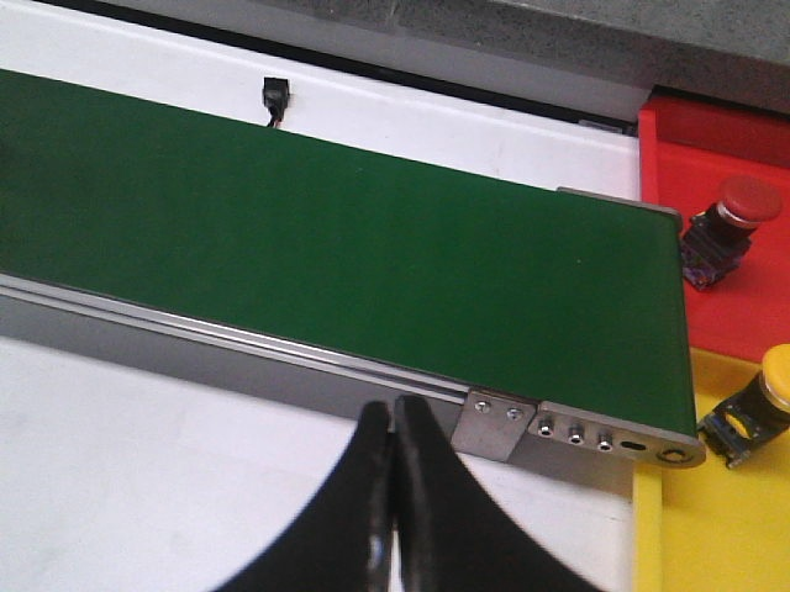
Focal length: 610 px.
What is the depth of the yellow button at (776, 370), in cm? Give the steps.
Physical size ~ 3.0 cm
Edge pixels: (776, 347), (776, 406)
Size in pixels = 406 - 347 = 59 px
Depth = focal length * physical size / size in pixels = 610 * 3.0 / 59 = 31.0 cm
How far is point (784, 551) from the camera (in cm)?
32.4
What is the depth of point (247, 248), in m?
0.331
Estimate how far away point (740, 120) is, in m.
0.498
